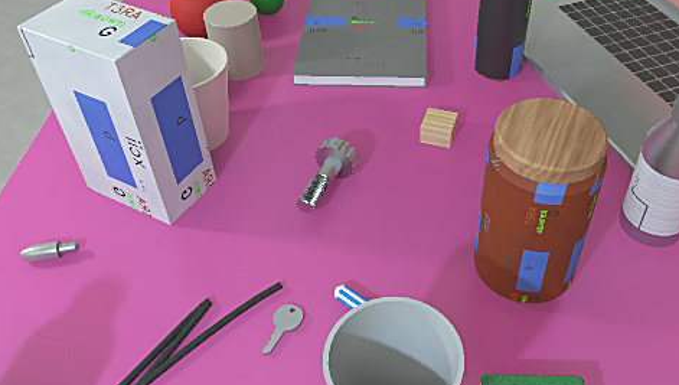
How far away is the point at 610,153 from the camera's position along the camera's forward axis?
0.60 m

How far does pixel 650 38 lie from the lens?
0.71 metres

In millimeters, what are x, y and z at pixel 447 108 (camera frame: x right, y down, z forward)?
(112, -87, 664)

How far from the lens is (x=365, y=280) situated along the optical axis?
522mm

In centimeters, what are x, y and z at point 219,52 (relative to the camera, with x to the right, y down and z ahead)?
(-11.1, -13.1, 61.2)

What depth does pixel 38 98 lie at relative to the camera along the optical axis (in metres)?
2.21

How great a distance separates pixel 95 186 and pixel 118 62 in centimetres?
18.0

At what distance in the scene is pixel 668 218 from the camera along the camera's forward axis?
1.635 ft

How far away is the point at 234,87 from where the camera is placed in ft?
2.32

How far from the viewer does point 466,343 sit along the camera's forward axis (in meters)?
0.48

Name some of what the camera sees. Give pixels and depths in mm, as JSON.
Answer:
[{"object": "box", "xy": [123, 101], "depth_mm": 481}, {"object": "bolt", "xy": [332, 165], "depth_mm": 577}, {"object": "jar", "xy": [538, 198], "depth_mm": 409}]

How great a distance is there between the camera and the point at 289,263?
53.9cm
